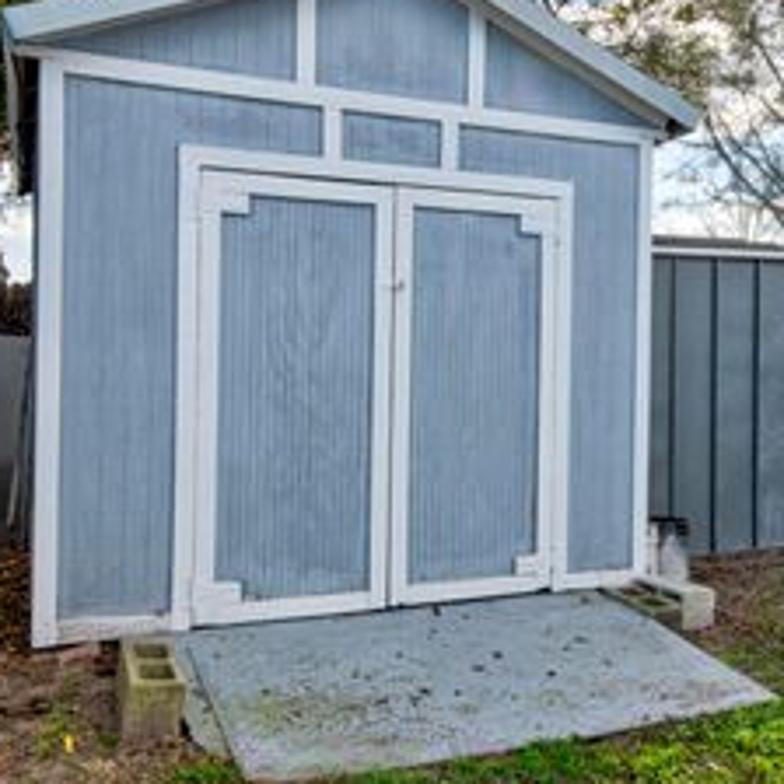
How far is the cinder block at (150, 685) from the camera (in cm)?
293.2
